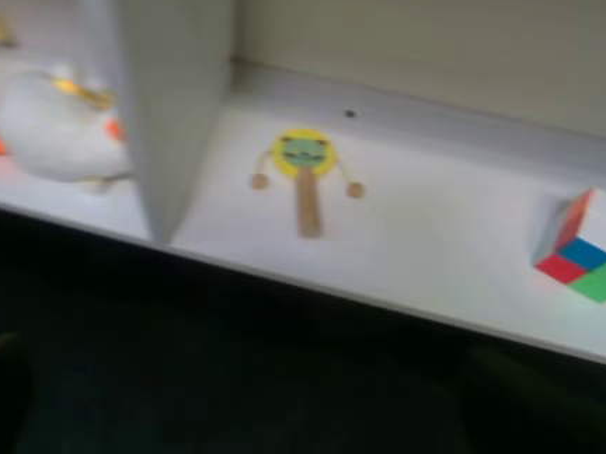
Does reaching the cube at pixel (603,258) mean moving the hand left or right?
Right

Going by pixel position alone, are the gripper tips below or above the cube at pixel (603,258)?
Below

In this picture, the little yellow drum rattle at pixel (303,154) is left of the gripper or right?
Right

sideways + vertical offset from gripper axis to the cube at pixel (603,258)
Right by 215 mm; down by 88 mm

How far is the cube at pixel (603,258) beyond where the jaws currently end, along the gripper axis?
164 mm

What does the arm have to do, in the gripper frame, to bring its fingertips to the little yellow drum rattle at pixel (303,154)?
Right by 36 mm; down by 60 mm; forward by 260 mm

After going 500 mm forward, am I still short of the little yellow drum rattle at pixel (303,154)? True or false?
False

